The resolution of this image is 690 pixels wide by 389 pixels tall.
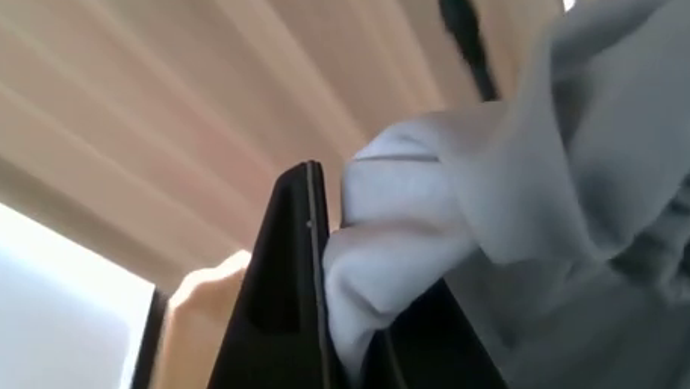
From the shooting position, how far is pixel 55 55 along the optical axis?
0.839 metres

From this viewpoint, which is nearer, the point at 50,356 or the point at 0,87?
the point at 0,87

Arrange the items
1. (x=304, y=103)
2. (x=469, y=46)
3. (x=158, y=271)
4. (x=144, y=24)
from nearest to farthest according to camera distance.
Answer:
(x=469, y=46) → (x=144, y=24) → (x=304, y=103) → (x=158, y=271)

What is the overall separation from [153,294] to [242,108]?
3.269ft

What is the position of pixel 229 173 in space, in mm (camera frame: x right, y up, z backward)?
(-283, 52, -1171)

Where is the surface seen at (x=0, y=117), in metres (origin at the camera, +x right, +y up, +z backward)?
(-0.739, 0.167, -0.981)

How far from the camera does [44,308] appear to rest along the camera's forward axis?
1.278 m

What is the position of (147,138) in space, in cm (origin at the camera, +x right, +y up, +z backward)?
(-43.7, 12.4, -104.8)

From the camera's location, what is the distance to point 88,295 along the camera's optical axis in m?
1.421

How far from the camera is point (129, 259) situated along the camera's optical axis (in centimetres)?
155.7

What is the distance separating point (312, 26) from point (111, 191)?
2.461 feet

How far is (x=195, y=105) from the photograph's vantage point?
3.156 ft

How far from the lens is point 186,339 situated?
5.286ft

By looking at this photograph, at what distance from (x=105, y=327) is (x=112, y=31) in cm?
101.5

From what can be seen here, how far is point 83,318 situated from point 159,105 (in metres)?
0.811

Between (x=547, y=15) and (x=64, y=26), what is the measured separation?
2.600ft

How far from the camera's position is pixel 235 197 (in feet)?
4.172

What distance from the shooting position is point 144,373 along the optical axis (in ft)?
5.102

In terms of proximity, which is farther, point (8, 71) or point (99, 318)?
point (99, 318)

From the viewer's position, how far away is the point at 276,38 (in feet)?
2.752

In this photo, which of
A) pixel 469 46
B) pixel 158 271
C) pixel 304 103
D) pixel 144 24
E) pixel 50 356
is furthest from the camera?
pixel 158 271

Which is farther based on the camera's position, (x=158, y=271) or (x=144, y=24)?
(x=158, y=271)

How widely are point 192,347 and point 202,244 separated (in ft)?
1.184
